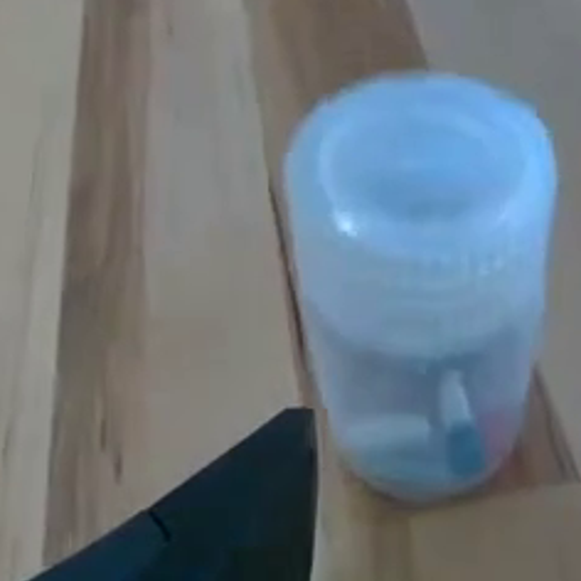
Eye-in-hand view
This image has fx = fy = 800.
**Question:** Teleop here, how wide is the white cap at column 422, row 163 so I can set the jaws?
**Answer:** 3.0 centimetres.

